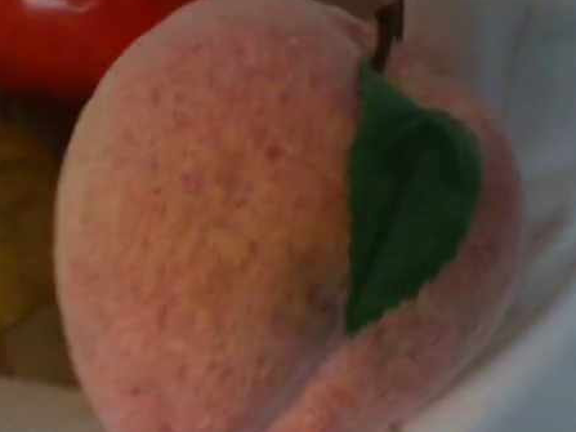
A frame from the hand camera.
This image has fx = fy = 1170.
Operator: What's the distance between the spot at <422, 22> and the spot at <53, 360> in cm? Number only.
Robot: 10.1
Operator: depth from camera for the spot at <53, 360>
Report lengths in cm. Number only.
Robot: 24.4
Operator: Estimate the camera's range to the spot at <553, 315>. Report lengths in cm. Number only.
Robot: 23.8
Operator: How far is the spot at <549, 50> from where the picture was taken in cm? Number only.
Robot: 24.9
